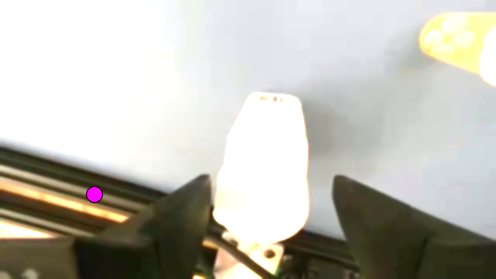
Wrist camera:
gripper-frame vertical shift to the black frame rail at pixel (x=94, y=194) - down: 0.06 meters
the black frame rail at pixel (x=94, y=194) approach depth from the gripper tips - 0.09 meters
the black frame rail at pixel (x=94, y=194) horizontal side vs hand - left
